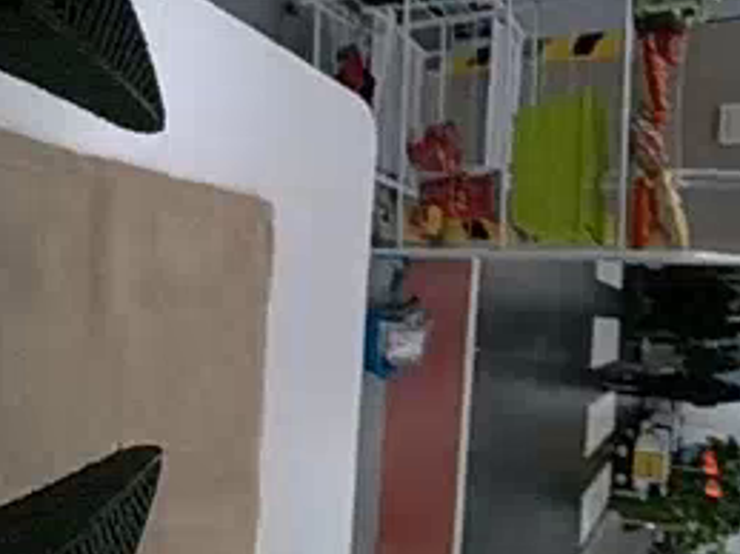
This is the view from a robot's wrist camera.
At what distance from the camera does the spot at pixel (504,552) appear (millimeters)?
3861 millimeters
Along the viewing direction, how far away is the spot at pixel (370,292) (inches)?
87.8 inches
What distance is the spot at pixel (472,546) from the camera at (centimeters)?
337.5 centimeters
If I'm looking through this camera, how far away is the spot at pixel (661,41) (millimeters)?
1426 millimeters
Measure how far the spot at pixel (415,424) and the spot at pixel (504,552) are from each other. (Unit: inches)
65.8 inches
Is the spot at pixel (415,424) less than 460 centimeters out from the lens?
Yes
